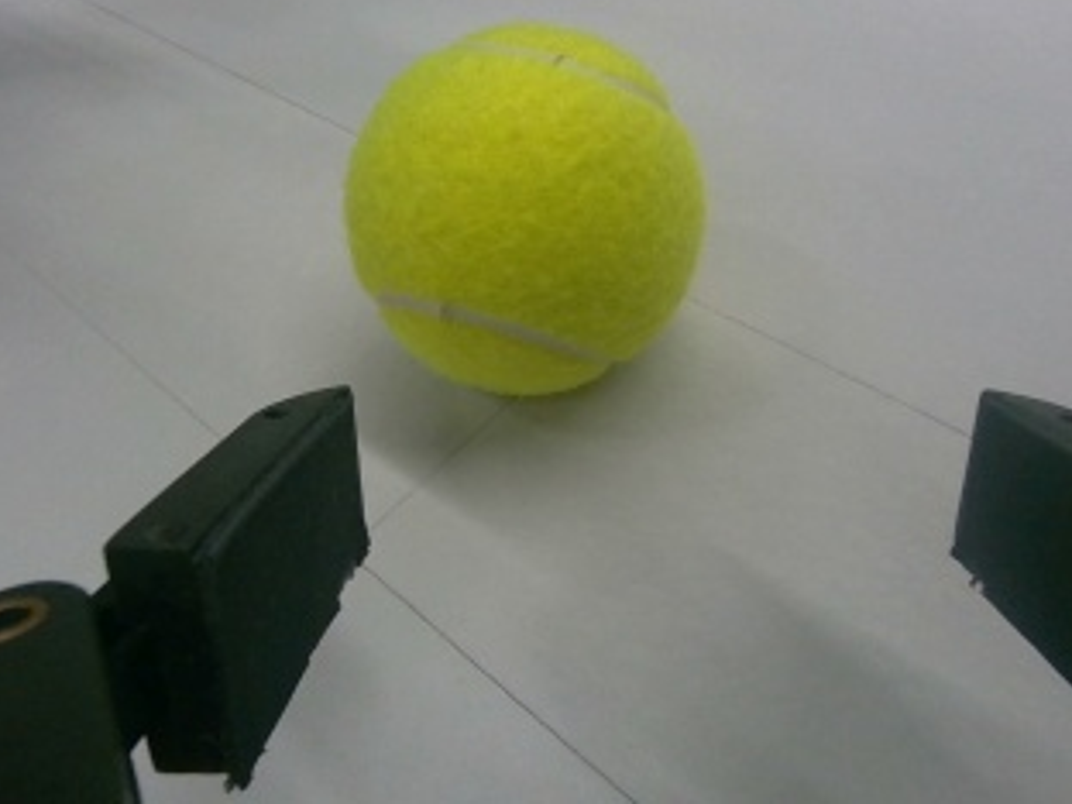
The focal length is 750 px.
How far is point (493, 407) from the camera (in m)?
0.157
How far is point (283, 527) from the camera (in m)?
0.076
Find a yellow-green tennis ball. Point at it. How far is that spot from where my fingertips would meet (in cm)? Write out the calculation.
Where the fingertips would meet: at (649, 434), depth ≈ 11.2 cm
Yellow-green tennis ball: at (523, 201), depth ≈ 11.1 cm
Ahead = object depth − fingertip depth = 11.1 − 11.2 = -0.1 cm
Right of the fingertips ≈ -1.9 cm
Down from the fingertips ≈ -3.5 cm
Distance = √(ahead² + right² + down²) = √((-0.1)² + (-1.9)² + (-3.5)²) = 4.0 cm
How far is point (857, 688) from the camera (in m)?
0.119
